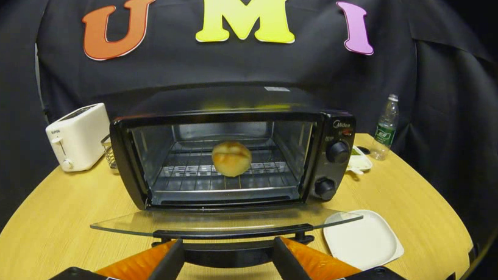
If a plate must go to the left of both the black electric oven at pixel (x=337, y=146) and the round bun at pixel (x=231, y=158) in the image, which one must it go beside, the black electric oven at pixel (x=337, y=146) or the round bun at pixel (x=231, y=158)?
the round bun
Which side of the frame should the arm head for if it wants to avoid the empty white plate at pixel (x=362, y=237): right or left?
left
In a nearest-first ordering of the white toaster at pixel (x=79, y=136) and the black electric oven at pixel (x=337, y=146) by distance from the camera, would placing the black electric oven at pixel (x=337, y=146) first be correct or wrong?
correct
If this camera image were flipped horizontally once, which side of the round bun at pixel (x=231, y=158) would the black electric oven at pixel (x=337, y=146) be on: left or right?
left
